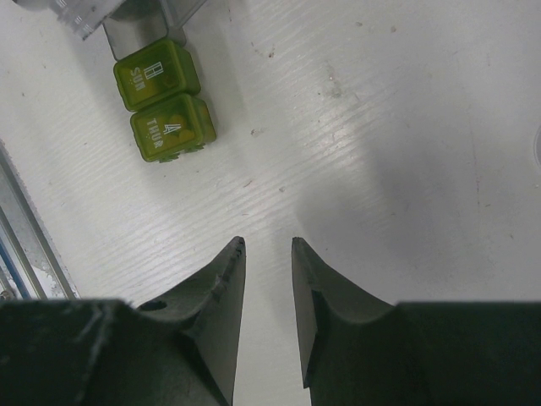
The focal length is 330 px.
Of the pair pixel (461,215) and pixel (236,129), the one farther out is pixel (236,129).
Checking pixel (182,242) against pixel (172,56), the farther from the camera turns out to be pixel (182,242).
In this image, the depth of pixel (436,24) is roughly 154 mm.
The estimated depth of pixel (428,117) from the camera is 162 mm.
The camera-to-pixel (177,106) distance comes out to 175 mm.
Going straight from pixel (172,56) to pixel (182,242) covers 112 mm.
